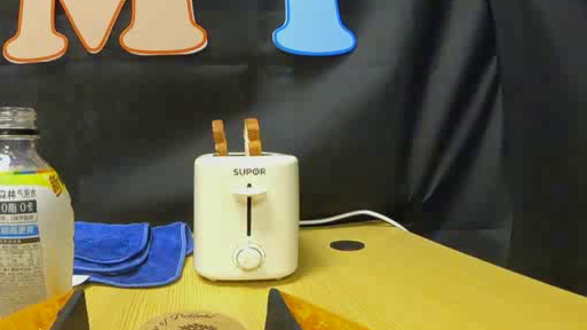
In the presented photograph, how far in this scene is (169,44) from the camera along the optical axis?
0.573 metres

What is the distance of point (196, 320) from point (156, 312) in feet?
0.159

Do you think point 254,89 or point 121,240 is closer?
point 121,240

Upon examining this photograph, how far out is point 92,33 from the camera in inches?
20.32

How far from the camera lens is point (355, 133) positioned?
0.692 m

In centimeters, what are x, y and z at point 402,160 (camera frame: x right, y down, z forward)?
(22.2, -0.6, 72.5)

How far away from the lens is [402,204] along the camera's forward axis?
0.739m

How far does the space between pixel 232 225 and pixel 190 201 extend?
0.845ft

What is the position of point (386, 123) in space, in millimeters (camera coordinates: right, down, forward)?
(184, -87, 701)

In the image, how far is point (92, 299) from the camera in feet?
1.082

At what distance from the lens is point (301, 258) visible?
53.3 centimetres

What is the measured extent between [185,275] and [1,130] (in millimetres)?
348

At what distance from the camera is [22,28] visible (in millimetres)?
459

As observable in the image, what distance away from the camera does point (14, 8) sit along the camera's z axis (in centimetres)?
46.8

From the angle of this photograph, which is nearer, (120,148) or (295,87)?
(120,148)

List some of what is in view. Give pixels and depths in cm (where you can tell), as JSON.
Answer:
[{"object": "uncapped water bottle", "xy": [15, 221]}, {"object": "white toaster", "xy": [246, 214], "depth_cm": 41.5}, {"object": "wooden table", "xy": [483, 313]}, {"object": "folded blue towel", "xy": [116, 250], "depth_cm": 44.3}]

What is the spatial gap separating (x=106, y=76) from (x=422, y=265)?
611 mm

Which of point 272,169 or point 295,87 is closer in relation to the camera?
point 272,169
